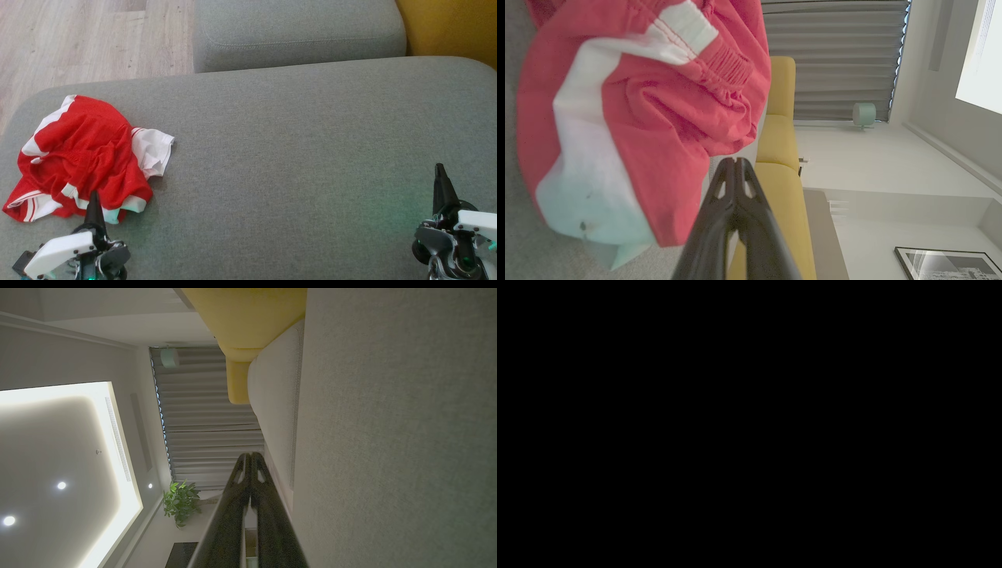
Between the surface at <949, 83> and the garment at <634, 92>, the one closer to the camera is the garment at <634, 92>.
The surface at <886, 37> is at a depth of 3.4 metres.
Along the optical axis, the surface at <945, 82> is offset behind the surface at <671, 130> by 2.9 metres.
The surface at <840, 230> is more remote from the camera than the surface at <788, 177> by 0.4 metres.
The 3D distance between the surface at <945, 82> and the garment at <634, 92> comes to 3.7 metres.
